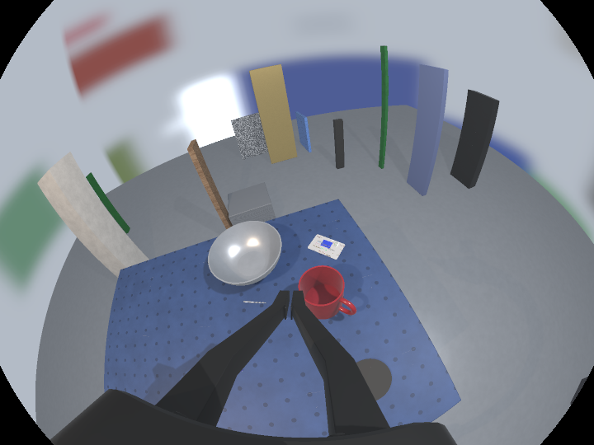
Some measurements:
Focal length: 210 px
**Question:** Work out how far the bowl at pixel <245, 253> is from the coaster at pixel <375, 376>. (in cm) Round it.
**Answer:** Estimated: 44 centimetres.

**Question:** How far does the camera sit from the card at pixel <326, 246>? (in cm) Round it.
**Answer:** The depth is 53 centimetres.

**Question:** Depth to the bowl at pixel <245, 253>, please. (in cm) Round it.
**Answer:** 55 centimetres.

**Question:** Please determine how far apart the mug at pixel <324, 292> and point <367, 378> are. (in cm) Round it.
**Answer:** They're about 21 centimetres apart.

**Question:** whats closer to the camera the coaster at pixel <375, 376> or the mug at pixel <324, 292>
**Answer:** Going with the coaster.

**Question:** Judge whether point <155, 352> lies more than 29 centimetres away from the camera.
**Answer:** Yes.

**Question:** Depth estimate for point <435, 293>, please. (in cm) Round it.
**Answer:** Looks like 122 centimetres.

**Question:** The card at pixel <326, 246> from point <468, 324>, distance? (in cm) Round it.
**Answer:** That's roughly 140 centimetres.

